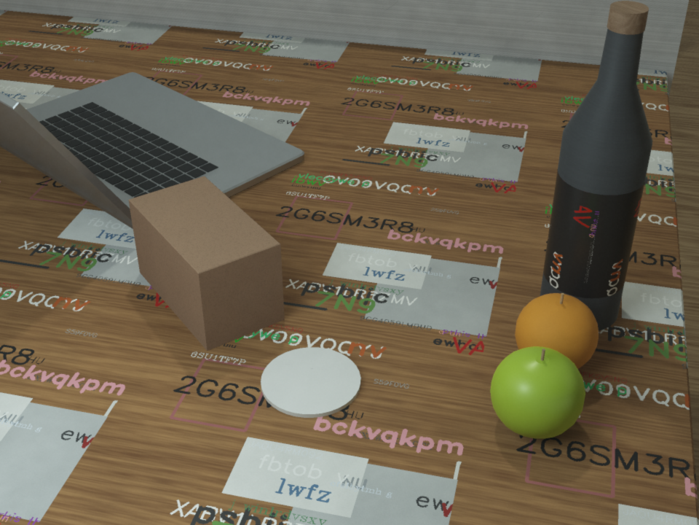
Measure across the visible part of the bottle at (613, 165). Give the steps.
True span ≈ 7.4 cm
Opposite edges: (560, 154), (646, 172)
Span in the image = √((646 − 560)² + (172 − 154)²) = 88 px
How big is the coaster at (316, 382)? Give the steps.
True span ≈ 8.7 cm
Opposite edges: (261, 382), (360, 382)
Span in the image = 360 − 261 = 99 px
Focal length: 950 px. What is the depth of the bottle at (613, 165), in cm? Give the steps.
Depth = focal length × true span ÷ span in the image = 950 × 7.4 ÷ 88 = 79.9 cm
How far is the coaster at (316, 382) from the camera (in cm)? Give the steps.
Depth = focal length × true span ÷ span in the image = 950 × 8.7 ÷ 99 = 83.5 cm
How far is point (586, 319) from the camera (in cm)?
81.8
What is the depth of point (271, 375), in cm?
84.1
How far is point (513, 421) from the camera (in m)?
0.755
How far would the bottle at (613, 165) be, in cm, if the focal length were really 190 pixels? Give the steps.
Depth = focal length × true span ÷ span in the image = 190 × 7.4 ÷ 88 = 16.0 cm
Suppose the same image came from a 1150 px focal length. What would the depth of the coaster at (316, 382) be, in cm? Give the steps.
Depth = focal length × true span ÷ span in the image = 1150 × 8.7 ÷ 99 = 101.1 cm
